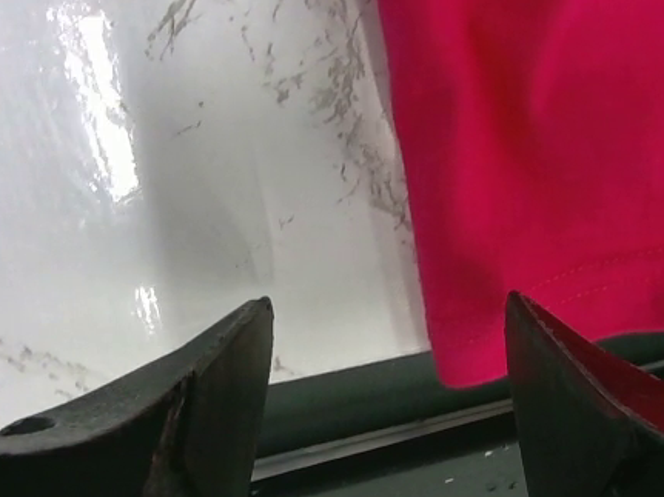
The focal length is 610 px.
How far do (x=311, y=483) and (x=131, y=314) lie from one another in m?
0.076

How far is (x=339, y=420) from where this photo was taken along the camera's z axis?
0.592ft

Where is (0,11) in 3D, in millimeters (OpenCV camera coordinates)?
(-68, -49, 130)

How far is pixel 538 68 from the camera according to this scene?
132 millimetres

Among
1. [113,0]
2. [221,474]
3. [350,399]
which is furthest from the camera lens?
[350,399]

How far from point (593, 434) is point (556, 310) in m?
0.075

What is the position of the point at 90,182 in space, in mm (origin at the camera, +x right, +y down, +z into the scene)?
(-56, -15, 145)

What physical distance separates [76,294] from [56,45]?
2.30 inches

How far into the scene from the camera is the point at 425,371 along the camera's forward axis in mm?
179

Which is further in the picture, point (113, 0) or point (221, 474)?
point (113, 0)

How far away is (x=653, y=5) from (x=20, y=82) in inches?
5.67

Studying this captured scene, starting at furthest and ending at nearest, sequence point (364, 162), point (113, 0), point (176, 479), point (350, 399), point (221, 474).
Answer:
point (350, 399), point (364, 162), point (113, 0), point (221, 474), point (176, 479)

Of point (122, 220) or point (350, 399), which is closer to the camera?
point (122, 220)

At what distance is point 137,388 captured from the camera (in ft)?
0.308

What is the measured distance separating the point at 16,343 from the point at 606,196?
0.492ft

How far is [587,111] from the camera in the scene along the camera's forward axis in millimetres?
137

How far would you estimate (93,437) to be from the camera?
0.072m

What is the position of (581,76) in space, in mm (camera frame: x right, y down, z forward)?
(59, -41, 136)

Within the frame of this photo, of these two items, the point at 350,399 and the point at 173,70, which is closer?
the point at 173,70

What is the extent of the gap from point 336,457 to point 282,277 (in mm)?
64

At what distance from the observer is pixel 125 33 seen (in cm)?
13.5

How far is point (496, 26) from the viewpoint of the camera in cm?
13.3

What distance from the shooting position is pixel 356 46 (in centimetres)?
14.2
